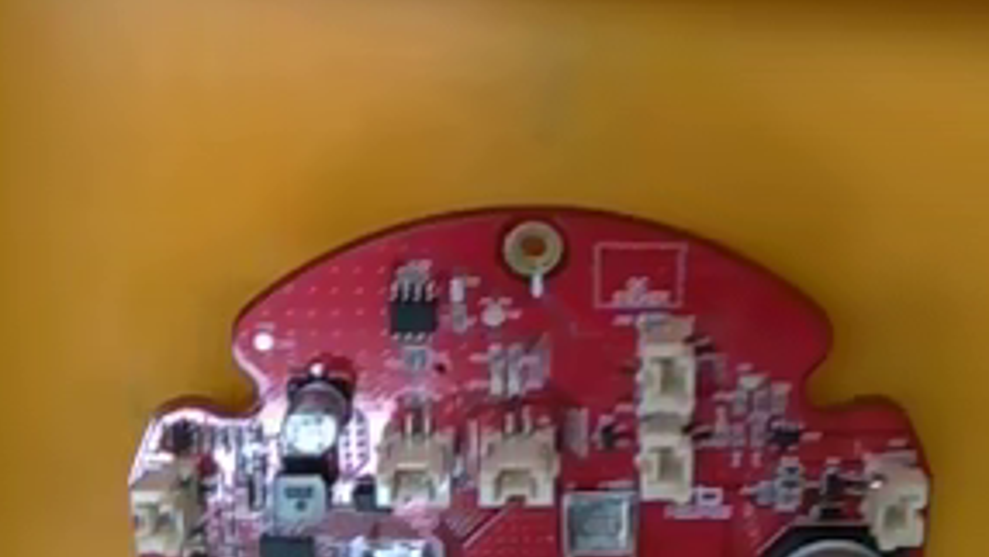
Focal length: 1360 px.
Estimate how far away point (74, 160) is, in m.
0.155
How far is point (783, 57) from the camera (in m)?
0.157
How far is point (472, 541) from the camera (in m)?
0.156
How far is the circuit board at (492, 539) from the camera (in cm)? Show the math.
Physical span ~ 8.7 cm
Edge pixels: (136, 539), (925, 539)
Apparent span = 925 - 136 = 789 px
Depth = focal length * physical span / apparent span = 1360 * 8.7 / 789 = 15.0 cm
